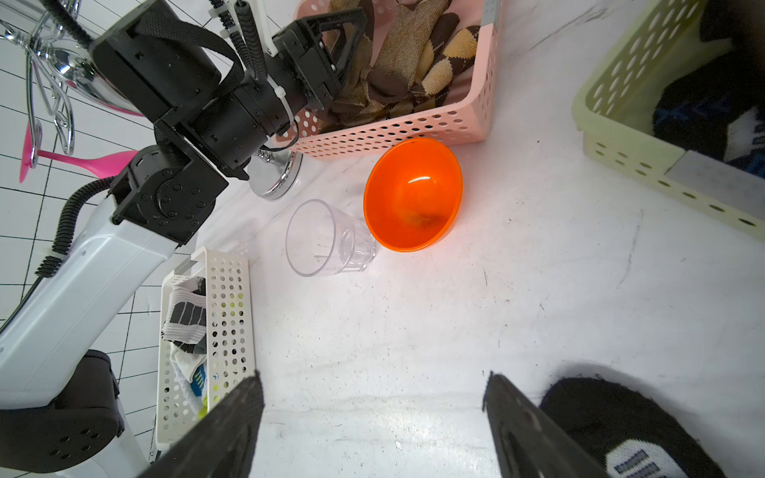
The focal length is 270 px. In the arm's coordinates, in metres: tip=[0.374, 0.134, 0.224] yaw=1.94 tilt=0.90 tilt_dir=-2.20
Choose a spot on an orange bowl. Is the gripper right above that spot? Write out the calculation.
Orange bowl: pixel (412, 194)
Where the gripper would land: (491, 343)
Error right in the image ~ -0.067 m
Error up in the image ~ 0.153 m
Image right, in the arm's axes = (cos(yaw), sin(yaw)) = (cos(1.94), sin(1.94)) = (-0.361, 0.933)
Image up, in the arm's axes = (-sin(yaw), cos(yaw)) = (-0.933, -0.361)
Move = error right * image right + error up * image up = -0.067 * (-0.361, 0.933) + 0.153 * (-0.933, -0.361) = (-0.119, -0.118) m
New position = tip + move = (0.374, 0.134) + (-0.119, -0.118) = (0.255, 0.016) m
Distance to move = sqrt((-0.119)**2 + (-0.118)**2) = 0.168 m
Lined up (within 0.02 m)? 0.168 >= 0.02, so no
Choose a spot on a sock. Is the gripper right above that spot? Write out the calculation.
Sock: pixel (630, 435)
Where the gripper would land: (491, 343)
Error right in the image ~ 0.090 m
Error up in the image ~ -0.052 m
Image right, in the arm's axes = (cos(yaw), sin(yaw)) = (cos(1.94), sin(1.94)) = (-0.361, 0.933)
Image up, in the arm's axes = (-sin(yaw), cos(yaw)) = (-0.933, -0.361)
Move = error right * image right + error up * image up = 0.090 * (-0.361, 0.933) + (-0.052) * (-0.933, -0.361) = (0.016, 0.103) m
New position = tip + move = (0.374, 0.134) + (0.016, 0.103) = (0.390, 0.237) m
Distance to move = sqrt(0.016**2 + 0.103**2) = 0.104 m
Lined up (within 0.02 m)? 0.104 >= 0.02, so no
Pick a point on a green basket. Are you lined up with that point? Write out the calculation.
Green basket: pixel (660, 50)
Where the gripper would land: (491, 343)
Error right in the image ~ 0.145 m
Error up in the image ~ 0.202 m
Image right, in the arm's axes = (cos(yaw), sin(yaw)) = (cos(1.94), sin(1.94)) = (-0.361, 0.933)
Image up, in the arm's axes = (-sin(yaw), cos(yaw)) = (-0.933, -0.361)
Move = error right * image right + error up * image up = 0.145 * (-0.361, 0.933) + 0.202 * (-0.933, -0.361) = (-0.241, 0.062) m
New position = tip + move = (0.374, 0.134) + (-0.241, 0.062) = (0.133, 0.196) m
Distance to move = sqrt((-0.241)**2 + 0.062**2) = 0.249 m
Lined up (within 0.02 m)? 0.249 >= 0.02, so no
